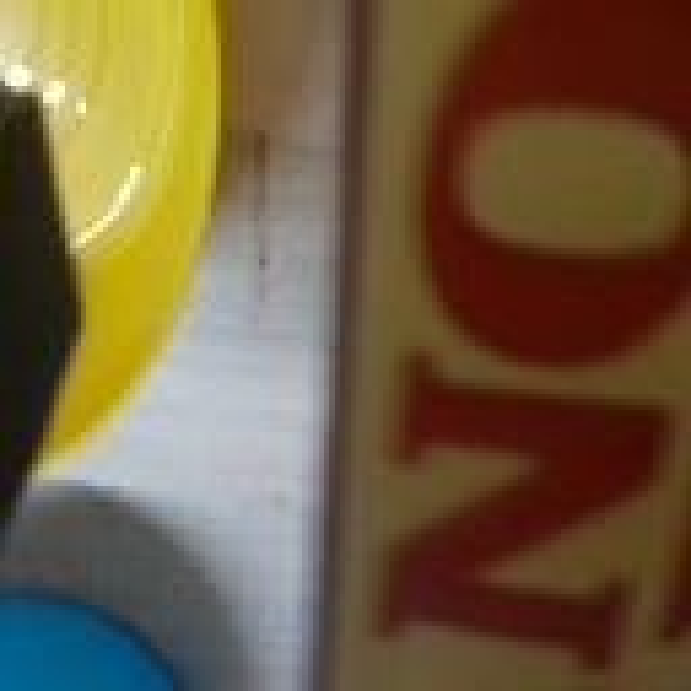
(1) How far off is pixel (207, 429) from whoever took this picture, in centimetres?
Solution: approx. 15.8 centimetres
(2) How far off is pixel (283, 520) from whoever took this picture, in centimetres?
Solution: approx. 16.6 centimetres
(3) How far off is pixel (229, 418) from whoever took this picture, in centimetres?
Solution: approx. 15.7 centimetres
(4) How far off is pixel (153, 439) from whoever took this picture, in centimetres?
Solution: approx. 15.9 centimetres
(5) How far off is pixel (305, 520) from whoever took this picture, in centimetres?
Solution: approx. 16.6 centimetres
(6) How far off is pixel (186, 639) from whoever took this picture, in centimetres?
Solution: approx. 17.8 centimetres
